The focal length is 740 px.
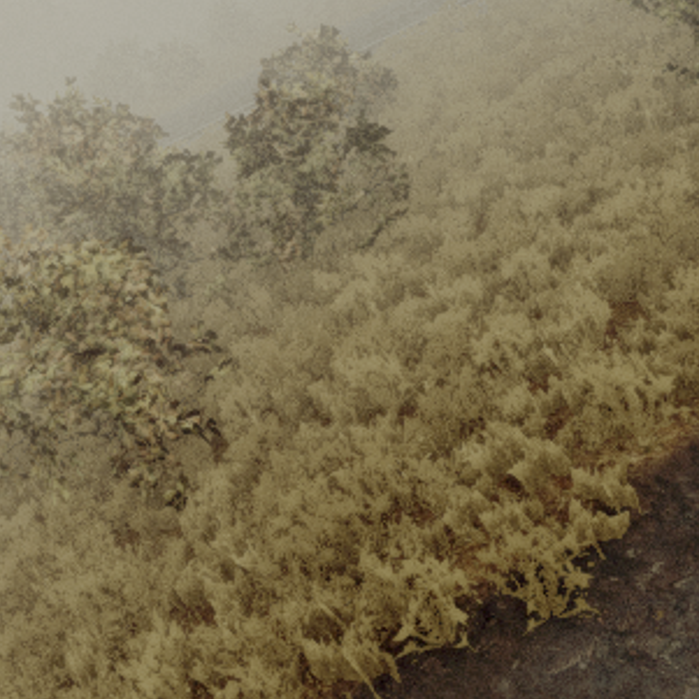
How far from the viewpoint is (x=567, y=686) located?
488cm

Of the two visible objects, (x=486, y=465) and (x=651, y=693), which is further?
(x=486, y=465)

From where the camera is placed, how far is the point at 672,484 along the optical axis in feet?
18.9

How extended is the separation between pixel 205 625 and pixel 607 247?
5.31m

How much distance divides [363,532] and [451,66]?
13069 millimetres

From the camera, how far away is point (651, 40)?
12772 millimetres

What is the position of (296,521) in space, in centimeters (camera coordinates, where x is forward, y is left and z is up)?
(632, 49, -134)

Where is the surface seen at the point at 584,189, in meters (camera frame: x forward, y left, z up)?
(9.21, -2.68, 1.97)

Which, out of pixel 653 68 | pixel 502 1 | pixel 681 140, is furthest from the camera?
pixel 502 1

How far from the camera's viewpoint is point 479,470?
6214mm

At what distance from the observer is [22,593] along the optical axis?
21.9ft

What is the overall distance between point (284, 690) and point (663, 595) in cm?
236

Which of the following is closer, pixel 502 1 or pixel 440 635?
pixel 440 635

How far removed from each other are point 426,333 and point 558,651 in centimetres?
333

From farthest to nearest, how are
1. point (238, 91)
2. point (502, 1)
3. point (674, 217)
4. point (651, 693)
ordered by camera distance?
point (238, 91) → point (502, 1) → point (674, 217) → point (651, 693)

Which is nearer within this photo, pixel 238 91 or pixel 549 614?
pixel 549 614

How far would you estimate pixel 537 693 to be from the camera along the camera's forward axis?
193 inches

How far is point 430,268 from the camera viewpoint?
889cm

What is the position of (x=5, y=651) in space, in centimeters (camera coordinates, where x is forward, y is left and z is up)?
(577, 268, -229)

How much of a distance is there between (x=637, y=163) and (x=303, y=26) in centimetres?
2740

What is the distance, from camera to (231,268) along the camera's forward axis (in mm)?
10544

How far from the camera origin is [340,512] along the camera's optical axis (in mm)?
5618
